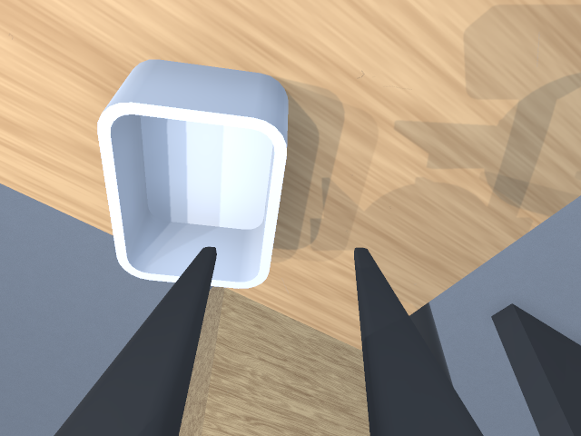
Which sits further from the lens, the bin at (194, 170) or the spot at (563, 351)? Answer: spot at (563, 351)
What's the distance from my viewpoint to the spot at (313, 301) in centimetres? Number only. Answer: 40
How far does the camera sit from the spot at (542, 315) in centimetres? Number only. Answer: 186
What distance is the spot at (211, 362) from the camera at in centimetres? Number only. Answer: 141
How far do you reckon the spot at (542, 315) is from the spot at (567, 215) in centimetres? Number only. Answer: 54
I'm trying to figure out if the spot at (217, 426) or the spot at (567, 215) is closer to the camera. Which? Answer: spot at (217, 426)
Distance of the spot at (28, 223) from the lens in centimetres? Number only. Answer: 156
